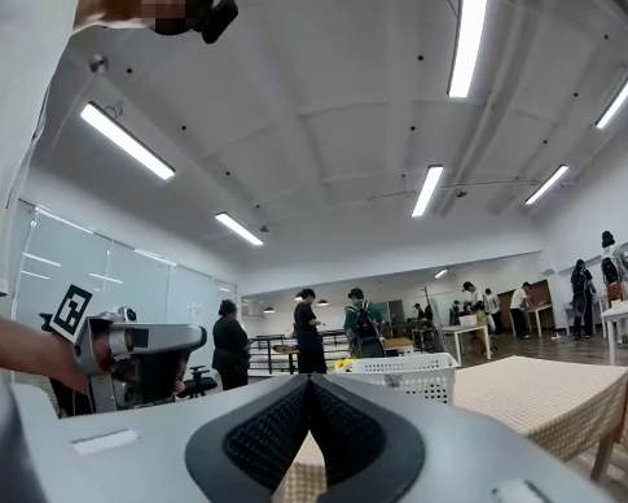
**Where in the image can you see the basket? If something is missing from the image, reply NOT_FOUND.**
[408, 376]

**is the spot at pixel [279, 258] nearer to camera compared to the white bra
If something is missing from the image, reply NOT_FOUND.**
NOT_FOUND

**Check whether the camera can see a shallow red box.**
No.

